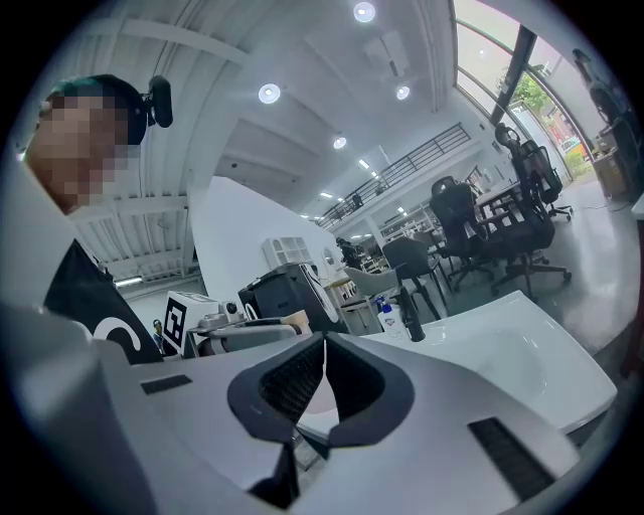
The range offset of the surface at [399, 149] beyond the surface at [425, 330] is 4.60 meters.
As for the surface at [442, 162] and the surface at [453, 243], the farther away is the surface at [442, 162].
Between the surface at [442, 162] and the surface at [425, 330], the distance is 6.46 meters.
